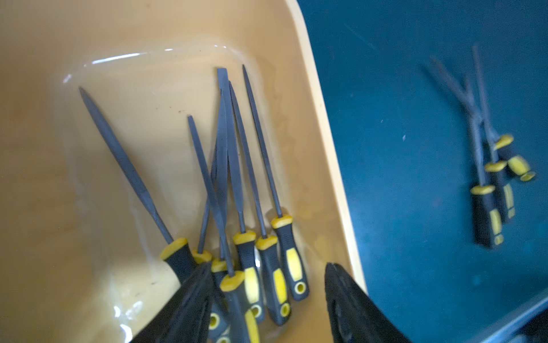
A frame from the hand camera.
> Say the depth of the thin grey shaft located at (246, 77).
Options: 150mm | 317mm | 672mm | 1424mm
150mm
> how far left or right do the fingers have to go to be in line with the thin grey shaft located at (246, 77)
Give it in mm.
Left 20mm
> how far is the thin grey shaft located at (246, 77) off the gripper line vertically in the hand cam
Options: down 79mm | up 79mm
up 79mm
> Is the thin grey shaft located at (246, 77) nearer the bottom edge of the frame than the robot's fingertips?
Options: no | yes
no
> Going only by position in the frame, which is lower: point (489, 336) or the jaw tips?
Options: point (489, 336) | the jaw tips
point (489, 336)
